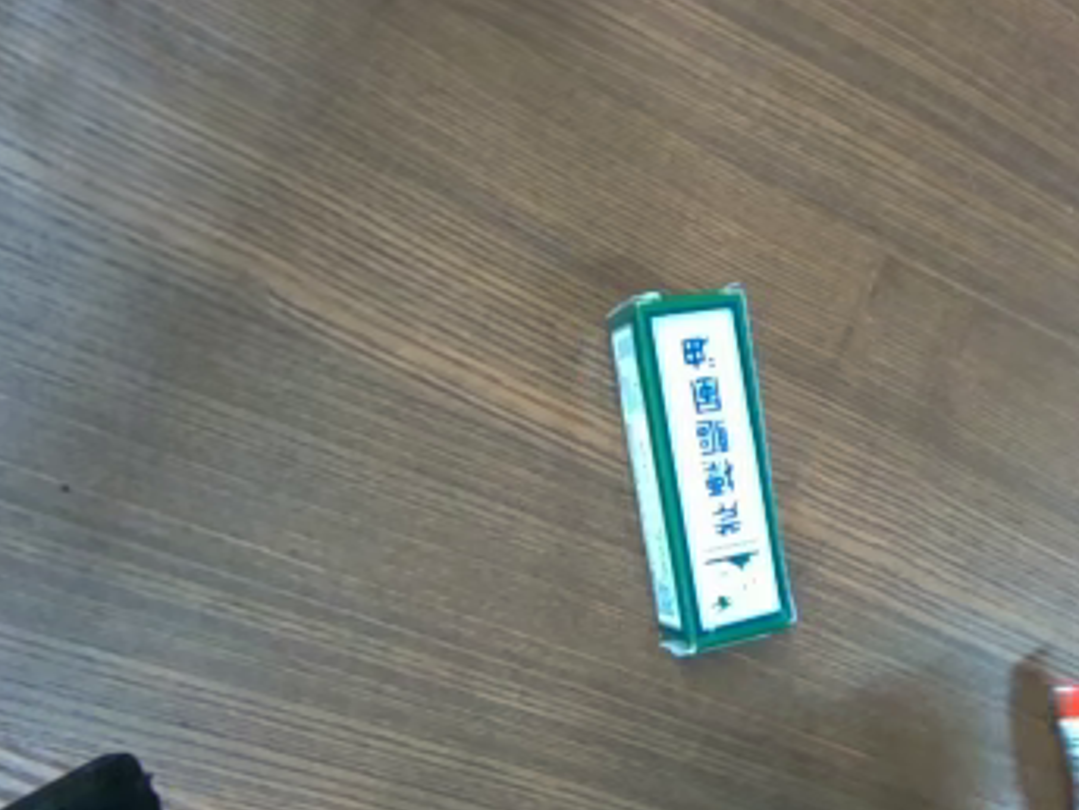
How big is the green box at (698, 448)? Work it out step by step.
True size: about 9.3 cm
Endpoints: (674, 298), (730, 646)
Size in the image = sqrt((730 - 674)^2 + (646 - 298)^2) = 352 px
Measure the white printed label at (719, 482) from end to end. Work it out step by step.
True size: about 8.4 cm
Endpoints: (692, 310), (741, 621)
Size in the image = sqrt((741 - 692)^2 + (621 - 310)^2) = 315 px
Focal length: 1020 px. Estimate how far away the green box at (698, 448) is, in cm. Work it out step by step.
Distance = focal length * true size / size in the image = 1020 * 9.3 / 352 = 26.9 cm
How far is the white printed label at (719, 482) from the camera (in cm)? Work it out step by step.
Distance = focal length * true size / size in the image = 1020 * 8.4 / 315 = 27.2 cm
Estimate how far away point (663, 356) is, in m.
0.27
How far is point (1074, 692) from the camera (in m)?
0.34
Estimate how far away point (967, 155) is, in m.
0.34
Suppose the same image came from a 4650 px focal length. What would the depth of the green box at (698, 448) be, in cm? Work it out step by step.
Distance = focal length * true size / size in the image = 4650 * 9.3 / 352 = 122.9 cm
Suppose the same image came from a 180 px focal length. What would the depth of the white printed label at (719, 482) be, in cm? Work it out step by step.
Distance = focal length * true size / size in the image = 180 * 8.4 / 315 = 4.8 cm
